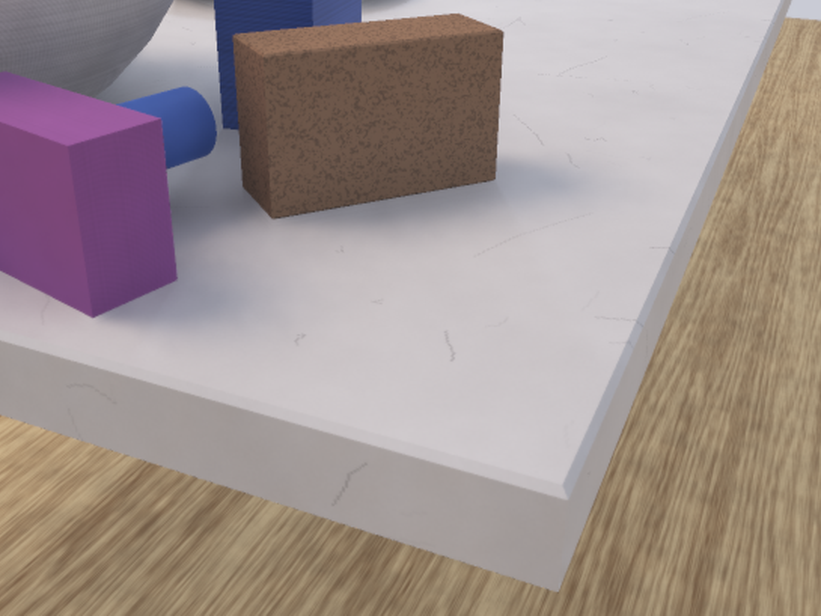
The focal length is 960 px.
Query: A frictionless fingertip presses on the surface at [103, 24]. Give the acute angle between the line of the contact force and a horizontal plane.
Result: About 23 degrees
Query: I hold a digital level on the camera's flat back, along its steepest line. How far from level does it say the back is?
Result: About 61 degrees
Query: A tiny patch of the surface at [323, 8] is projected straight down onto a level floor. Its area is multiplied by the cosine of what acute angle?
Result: About 90 degrees
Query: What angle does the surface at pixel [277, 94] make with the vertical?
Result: About 0 degrees
